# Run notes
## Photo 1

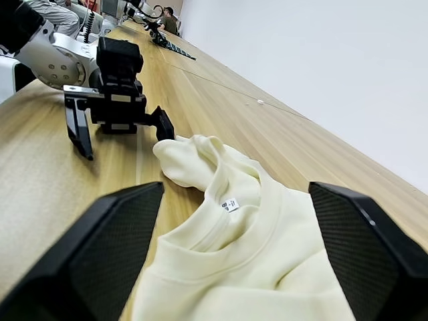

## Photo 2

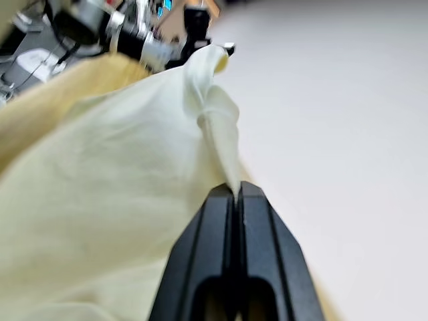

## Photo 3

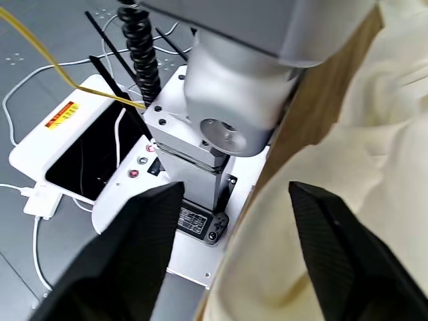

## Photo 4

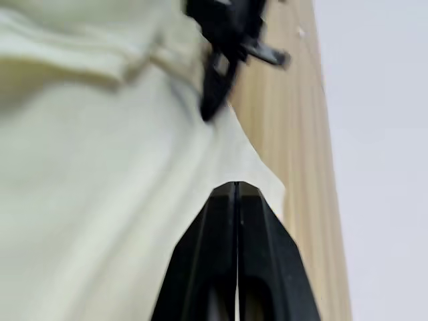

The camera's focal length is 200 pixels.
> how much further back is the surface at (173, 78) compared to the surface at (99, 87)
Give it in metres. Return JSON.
{"estimate_m": 0.07}
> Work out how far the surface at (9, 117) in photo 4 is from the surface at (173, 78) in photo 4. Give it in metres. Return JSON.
{"estimate_m": 0.15}
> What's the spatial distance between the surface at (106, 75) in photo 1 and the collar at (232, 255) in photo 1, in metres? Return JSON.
{"estimate_m": 0.25}
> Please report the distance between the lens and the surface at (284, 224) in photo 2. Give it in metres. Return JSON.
{"estimate_m": 0.07}
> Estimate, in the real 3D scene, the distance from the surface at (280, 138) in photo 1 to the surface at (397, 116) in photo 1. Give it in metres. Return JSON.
{"estimate_m": 0.38}
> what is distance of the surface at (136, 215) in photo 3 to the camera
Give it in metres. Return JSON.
{"estimate_m": 0.07}
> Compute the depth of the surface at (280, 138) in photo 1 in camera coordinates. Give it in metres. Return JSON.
{"estimate_m": 0.54}
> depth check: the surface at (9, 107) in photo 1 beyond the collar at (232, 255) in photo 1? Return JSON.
{"estimate": true}
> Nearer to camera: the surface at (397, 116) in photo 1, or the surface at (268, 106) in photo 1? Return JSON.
{"estimate": "surface at (397, 116) in photo 1"}
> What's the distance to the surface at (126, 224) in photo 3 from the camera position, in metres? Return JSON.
{"estimate_m": 0.06}
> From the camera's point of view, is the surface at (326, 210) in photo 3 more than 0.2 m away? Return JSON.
{"estimate": false}
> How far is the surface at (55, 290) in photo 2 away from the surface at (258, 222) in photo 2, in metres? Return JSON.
{"estimate_m": 0.20}
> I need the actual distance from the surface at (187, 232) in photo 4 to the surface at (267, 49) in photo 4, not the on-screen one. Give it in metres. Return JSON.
{"estimate_m": 0.22}
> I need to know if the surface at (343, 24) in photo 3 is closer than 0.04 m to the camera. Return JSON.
{"estimate": false}
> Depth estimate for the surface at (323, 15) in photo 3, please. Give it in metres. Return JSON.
{"estimate_m": 0.07}
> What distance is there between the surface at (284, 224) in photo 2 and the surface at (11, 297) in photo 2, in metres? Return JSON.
{"estimate_m": 0.23}
